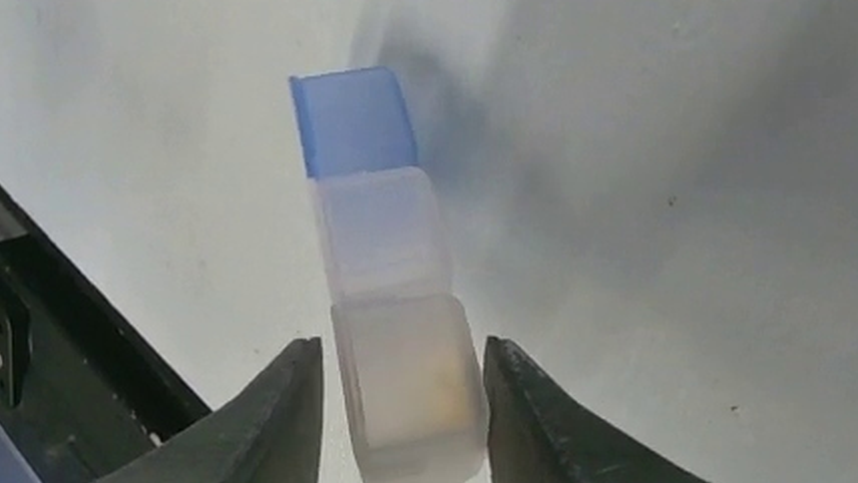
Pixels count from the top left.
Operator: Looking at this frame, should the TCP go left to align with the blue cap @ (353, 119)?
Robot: yes
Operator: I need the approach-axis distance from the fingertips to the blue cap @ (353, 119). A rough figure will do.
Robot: approximately 4 cm
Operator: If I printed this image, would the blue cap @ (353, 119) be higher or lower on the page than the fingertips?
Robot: higher
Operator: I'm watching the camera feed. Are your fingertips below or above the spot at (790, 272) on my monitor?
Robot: below
